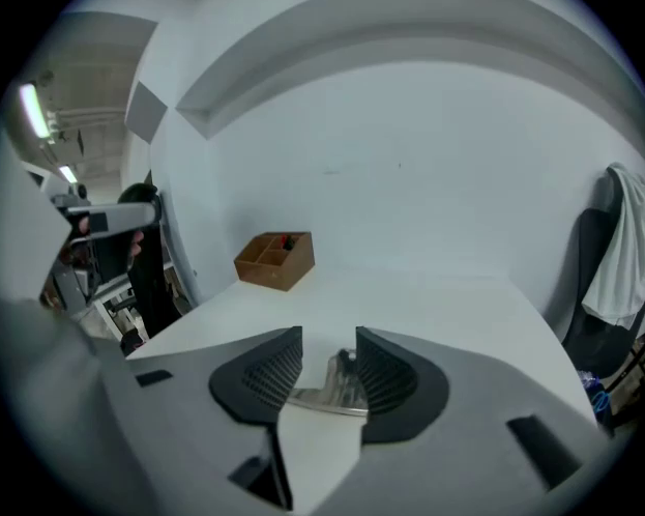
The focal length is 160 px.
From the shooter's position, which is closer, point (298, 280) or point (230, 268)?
point (298, 280)

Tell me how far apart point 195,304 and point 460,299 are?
108.8 cm

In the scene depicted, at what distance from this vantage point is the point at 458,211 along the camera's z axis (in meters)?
0.30

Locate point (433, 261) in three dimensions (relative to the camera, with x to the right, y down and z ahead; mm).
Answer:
(306, 12, 377)

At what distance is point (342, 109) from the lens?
310 mm

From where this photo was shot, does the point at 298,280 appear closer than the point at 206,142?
Yes

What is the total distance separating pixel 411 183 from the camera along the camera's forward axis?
32.6 cm

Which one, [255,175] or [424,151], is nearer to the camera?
[424,151]

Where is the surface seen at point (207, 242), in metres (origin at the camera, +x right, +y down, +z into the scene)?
(-0.526, -0.065, 0.625)

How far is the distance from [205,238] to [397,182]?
0.77 m

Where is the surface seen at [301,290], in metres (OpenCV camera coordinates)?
(-0.054, 0.086, 0.405)

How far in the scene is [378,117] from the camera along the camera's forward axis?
28.8 cm

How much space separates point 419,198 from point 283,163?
0.41 m

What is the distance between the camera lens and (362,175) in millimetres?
365

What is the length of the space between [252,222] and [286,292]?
34.6cm

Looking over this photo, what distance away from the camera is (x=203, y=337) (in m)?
0.28

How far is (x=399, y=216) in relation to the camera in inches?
14.57

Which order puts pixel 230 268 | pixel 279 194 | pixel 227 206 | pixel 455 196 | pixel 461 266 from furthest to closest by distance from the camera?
pixel 230 268 → pixel 227 206 → pixel 279 194 → pixel 461 266 → pixel 455 196

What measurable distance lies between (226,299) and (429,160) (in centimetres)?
63.3

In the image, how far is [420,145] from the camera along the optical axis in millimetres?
279

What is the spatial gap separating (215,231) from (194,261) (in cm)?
16.9

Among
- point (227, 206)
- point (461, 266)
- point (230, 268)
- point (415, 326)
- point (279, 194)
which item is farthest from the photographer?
point (230, 268)

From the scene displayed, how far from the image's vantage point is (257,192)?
1.701 feet
